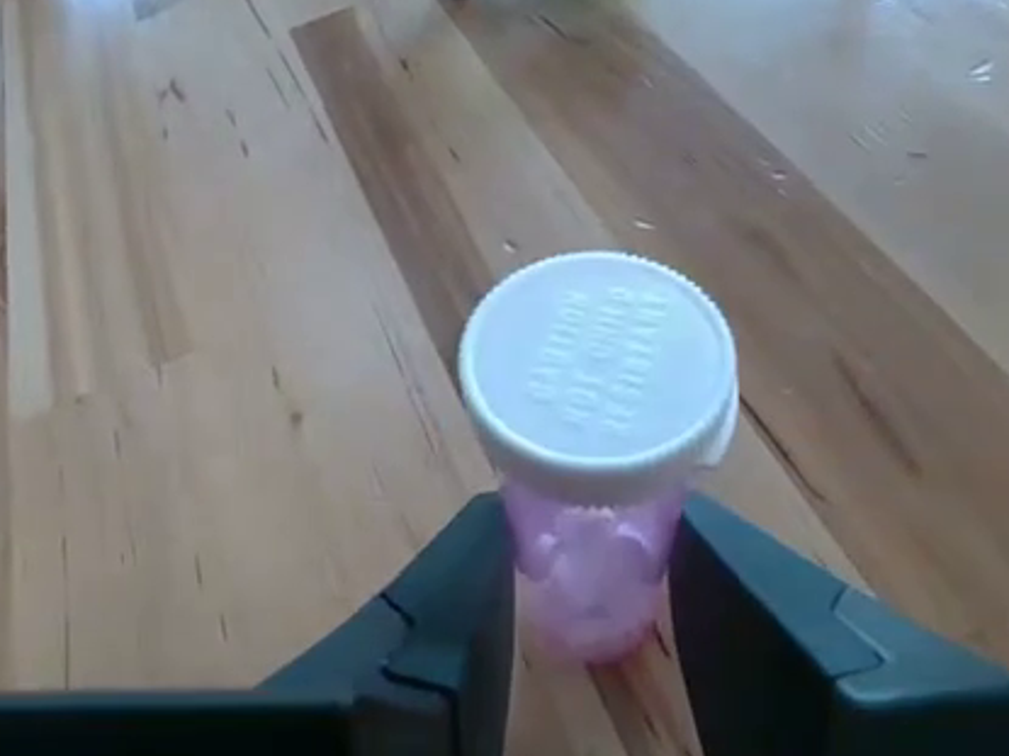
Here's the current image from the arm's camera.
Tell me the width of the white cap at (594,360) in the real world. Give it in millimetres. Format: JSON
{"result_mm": 25}
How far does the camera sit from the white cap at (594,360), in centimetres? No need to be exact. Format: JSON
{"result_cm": 7}
